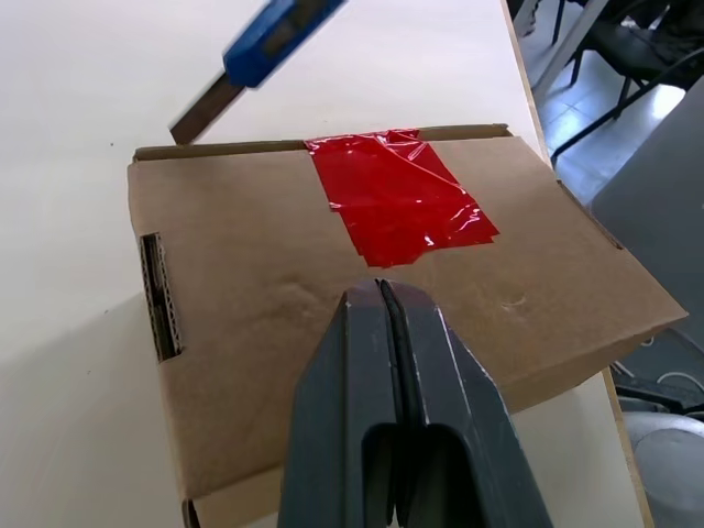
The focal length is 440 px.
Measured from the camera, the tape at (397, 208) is 14 centimetres away.
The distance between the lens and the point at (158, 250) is 11 centimetres.
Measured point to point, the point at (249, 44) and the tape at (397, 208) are 7 centimetres apart.
